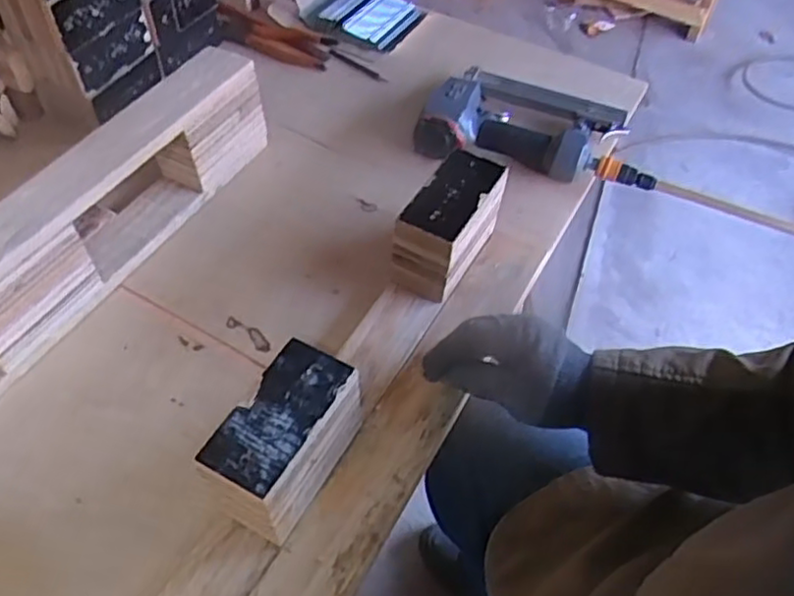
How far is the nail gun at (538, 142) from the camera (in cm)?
80.6
